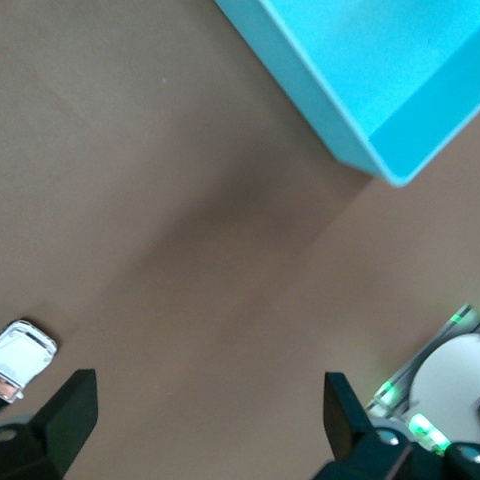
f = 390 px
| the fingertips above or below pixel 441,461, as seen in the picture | above |
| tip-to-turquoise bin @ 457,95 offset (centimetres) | 21.4 to the right, 17.2 up, 21.0 forward |
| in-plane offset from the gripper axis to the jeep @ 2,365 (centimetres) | 20.4 to the left, 7.5 down |
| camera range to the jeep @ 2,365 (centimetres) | 35.0 |
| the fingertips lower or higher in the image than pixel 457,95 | lower |
